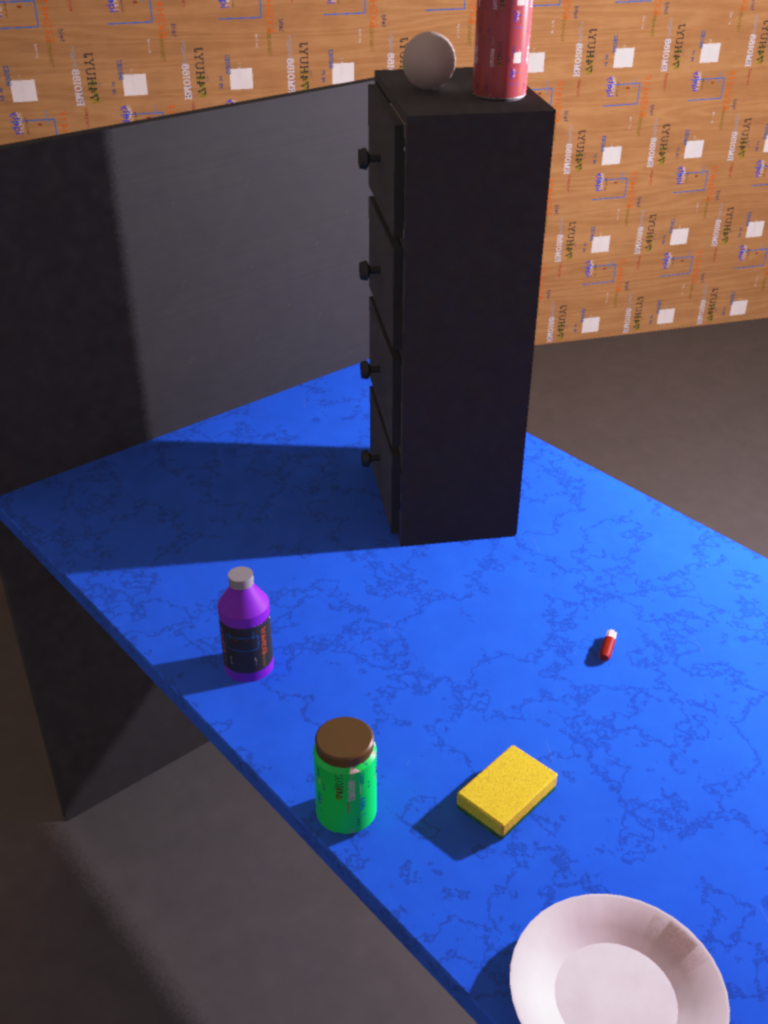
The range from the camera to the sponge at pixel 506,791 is 114 cm.
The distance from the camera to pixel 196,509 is 163 cm.
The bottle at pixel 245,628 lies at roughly 126 cm from the camera.
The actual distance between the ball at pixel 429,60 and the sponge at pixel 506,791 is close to 87 cm.
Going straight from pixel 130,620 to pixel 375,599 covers 34 cm.
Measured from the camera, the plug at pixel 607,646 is 135 cm away.
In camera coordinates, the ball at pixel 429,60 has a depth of 127 cm.
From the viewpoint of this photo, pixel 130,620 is 141 cm away.
